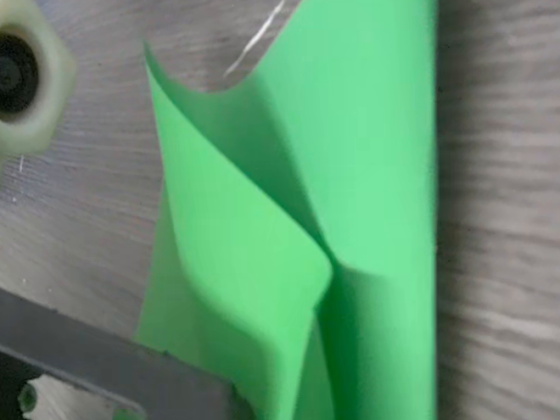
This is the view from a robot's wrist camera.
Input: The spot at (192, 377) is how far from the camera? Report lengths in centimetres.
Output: approximately 8.9 cm
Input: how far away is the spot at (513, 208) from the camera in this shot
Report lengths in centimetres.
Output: approximately 8.0 cm
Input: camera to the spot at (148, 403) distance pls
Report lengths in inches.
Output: approximately 3.4 in
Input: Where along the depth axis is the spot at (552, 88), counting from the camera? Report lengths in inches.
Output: approximately 3.2 in
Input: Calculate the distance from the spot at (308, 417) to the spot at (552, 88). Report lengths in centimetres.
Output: approximately 5.5 cm
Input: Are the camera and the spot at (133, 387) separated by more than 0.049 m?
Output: yep
